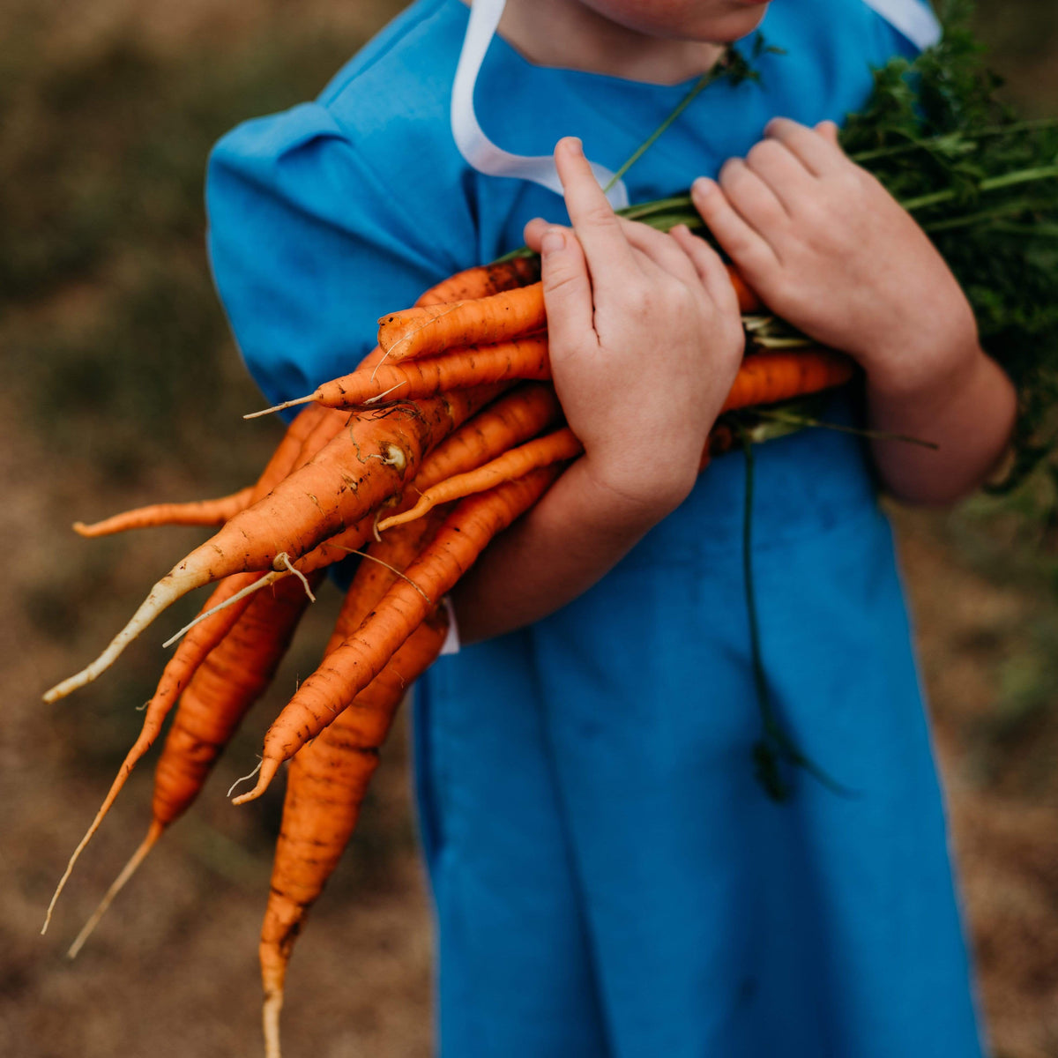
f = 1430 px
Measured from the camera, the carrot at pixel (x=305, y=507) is 44.7 centimetres away.
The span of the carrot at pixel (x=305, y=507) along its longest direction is 17.0 centimetres.
